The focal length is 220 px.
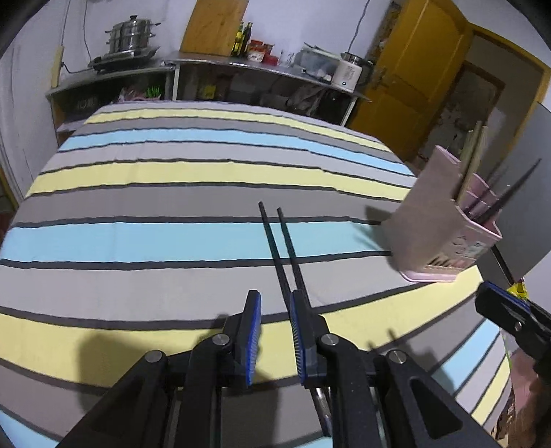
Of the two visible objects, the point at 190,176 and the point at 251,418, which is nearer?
the point at 251,418

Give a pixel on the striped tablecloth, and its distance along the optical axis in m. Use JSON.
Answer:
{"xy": [172, 240], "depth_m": 0.185}

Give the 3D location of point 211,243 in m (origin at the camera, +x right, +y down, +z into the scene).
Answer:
(-0.058, 0.017, 0.195)

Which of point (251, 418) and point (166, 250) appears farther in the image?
point (166, 250)

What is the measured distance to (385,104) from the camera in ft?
4.22

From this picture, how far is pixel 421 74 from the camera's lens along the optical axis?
1092mm

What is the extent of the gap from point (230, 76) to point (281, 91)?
361 mm

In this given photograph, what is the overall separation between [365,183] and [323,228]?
165 mm

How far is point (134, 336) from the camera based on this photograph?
0.12 metres

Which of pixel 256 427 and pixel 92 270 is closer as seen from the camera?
pixel 256 427

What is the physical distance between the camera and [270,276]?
18.9 cm

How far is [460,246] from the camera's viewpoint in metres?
0.19

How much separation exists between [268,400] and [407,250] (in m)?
0.22

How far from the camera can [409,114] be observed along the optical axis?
1388 millimetres

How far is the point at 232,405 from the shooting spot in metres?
0.11

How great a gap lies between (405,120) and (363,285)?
1805 mm

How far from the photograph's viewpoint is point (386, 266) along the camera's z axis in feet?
0.77

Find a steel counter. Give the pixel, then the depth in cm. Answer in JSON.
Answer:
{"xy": [244, 64], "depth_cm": 87.9}

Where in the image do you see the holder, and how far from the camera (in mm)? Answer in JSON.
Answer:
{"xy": [443, 232], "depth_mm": 186}

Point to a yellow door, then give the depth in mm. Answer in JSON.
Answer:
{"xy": [417, 77], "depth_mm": 1116}

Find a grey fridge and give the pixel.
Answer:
(533, 189)

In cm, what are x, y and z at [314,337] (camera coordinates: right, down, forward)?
(1.5, 4.4, 7.7)
